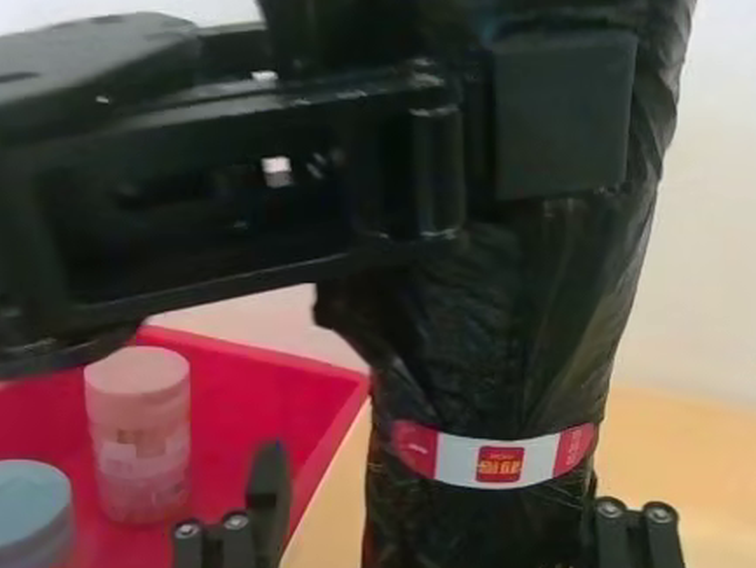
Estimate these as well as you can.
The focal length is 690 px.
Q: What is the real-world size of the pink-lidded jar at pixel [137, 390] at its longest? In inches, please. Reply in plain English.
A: Lengthwise, the pink-lidded jar at pixel [137, 390] comes in at around 3.5in.
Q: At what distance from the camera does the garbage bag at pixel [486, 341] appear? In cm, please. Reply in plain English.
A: The garbage bag at pixel [486, 341] appears at a camera distance of 10.5cm.
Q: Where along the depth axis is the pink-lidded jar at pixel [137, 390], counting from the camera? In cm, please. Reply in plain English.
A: The pink-lidded jar at pixel [137, 390] appears at a camera distance of 32.3cm.
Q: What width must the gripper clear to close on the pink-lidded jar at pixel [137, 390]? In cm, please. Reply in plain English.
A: The real width of the pink-lidded jar at pixel [137, 390] is roughly 4.6cm.
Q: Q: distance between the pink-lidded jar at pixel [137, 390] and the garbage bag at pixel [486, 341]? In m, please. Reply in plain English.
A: The real-world distance between the pink-lidded jar at pixel [137, 390] and the garbage bag at pixel [486, 341] is approximately 0.258m.
